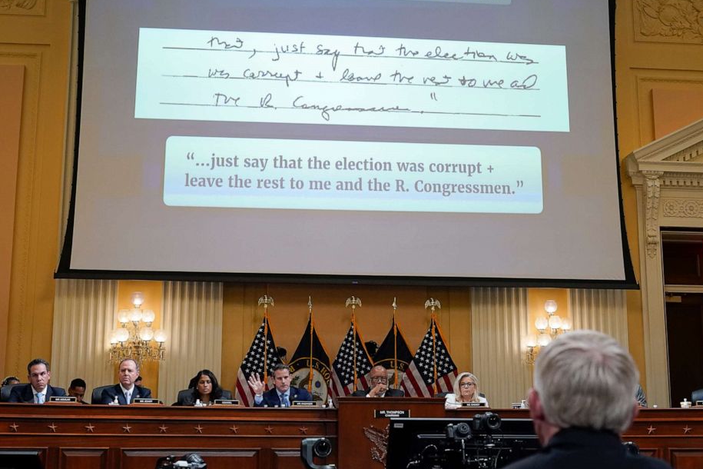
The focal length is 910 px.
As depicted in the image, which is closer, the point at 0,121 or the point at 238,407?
the point at 238,407

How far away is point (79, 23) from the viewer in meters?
9.37

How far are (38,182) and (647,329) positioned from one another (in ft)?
22.3

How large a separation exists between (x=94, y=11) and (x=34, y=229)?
92.6 inches

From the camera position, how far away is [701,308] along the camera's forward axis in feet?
34.3

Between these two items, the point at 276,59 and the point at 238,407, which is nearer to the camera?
the point at 238,407

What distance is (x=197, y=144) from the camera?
9076 mm

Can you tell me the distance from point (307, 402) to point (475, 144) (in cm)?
342

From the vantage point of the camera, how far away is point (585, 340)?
5.39ft

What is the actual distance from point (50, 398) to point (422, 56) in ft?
16.9

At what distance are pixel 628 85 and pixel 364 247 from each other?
12.9ft

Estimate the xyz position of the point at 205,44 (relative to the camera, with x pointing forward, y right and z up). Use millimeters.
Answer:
(9354, -1499, 1952)

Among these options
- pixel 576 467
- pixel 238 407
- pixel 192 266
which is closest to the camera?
pixel 576 467

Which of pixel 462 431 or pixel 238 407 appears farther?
pixel 238 407

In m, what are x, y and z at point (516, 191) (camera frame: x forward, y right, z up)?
(9.38, 1.70, 0.45)

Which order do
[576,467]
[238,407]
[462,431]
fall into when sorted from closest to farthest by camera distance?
[576,467]
[462,431]
[238,407]

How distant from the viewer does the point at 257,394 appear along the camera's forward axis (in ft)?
25.8

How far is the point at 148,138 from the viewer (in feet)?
29.8

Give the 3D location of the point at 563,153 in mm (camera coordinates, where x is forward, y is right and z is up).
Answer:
(9587, 2235, 854)

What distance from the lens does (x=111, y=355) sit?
30.3 feet

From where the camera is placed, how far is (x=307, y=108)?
9.31m

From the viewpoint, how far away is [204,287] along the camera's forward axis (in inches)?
377

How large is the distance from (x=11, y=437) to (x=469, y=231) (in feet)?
15.9
